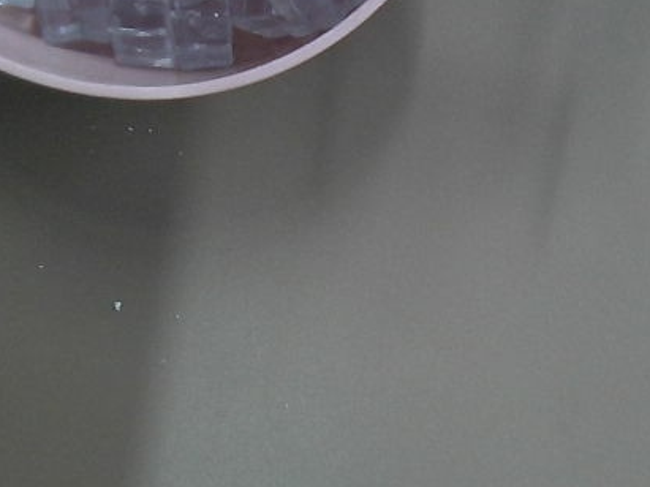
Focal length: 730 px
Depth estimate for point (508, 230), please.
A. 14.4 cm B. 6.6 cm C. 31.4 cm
C.

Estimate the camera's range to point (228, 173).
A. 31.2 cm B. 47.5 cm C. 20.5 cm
A.

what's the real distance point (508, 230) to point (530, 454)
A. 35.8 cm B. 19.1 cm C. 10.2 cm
C.

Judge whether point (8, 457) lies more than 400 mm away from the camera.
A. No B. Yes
A.

